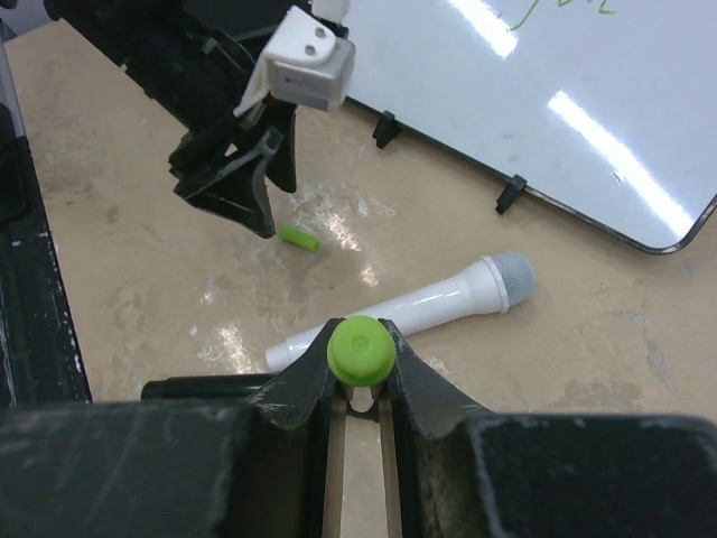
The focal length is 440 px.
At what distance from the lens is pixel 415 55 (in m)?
0.443

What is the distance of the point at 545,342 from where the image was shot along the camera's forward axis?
37.2cm

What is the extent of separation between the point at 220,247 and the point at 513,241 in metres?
0.291

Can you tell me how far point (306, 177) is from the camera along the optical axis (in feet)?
1.555

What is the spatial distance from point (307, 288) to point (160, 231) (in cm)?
18.1

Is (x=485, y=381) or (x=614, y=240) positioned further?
(x=614, y=240)

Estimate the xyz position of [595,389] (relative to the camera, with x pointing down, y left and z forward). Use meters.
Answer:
(0.091, -0.183, 0.352)

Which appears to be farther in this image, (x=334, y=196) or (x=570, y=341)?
(x=334, y=196)

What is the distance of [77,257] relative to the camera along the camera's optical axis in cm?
46.8

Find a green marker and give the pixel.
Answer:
[361, 349]

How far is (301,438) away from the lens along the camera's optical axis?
5.3 centimetres

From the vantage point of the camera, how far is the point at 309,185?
46.9 cm

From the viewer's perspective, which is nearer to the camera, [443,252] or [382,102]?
[443,252]

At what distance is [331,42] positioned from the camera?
0.247 m

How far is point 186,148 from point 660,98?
14.53 inches

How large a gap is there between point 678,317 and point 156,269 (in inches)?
19.17

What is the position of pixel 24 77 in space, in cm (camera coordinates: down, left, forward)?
(-27.4, 47.5, 60.3)

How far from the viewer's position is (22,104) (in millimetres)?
581
